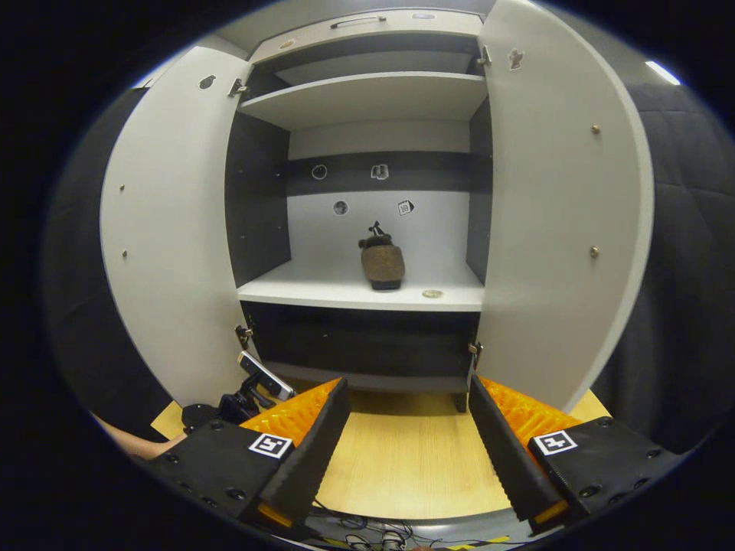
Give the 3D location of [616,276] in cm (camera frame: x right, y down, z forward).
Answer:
(13.8, -0.1, 8.2)

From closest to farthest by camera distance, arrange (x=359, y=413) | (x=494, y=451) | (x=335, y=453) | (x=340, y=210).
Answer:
1. (x=494, y=451)
2. (x=335, y=453)
3. (x=359, y=413)
4. (x=340, y=210)

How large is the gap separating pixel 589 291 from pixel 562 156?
0.403ft

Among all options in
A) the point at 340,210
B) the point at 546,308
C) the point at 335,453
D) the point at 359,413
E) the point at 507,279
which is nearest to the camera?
the point at 546,308

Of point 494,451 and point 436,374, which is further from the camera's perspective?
point 436,374

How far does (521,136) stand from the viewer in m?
0.184

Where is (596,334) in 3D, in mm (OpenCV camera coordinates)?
(139, 42, 95)

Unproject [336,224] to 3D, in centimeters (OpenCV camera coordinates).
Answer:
(-8.7, -15.6, 64.5)

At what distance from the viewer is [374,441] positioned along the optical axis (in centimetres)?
38.6

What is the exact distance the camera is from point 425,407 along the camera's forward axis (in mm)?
478

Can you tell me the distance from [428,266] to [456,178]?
0.271 m

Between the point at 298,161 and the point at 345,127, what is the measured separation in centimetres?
17.0

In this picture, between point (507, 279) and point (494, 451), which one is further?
point (507, 279)

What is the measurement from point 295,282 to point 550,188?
45.7 centimetres

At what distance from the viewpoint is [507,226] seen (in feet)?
0.821

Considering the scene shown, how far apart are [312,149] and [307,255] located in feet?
1.143

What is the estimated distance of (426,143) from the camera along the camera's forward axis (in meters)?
0.529

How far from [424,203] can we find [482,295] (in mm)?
336

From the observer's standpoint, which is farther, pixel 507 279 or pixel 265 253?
pixel 265 253

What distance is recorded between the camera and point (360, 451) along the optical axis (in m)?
0.360

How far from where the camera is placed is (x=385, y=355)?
52.4cm

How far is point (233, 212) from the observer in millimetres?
418

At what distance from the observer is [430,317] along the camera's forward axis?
638mm
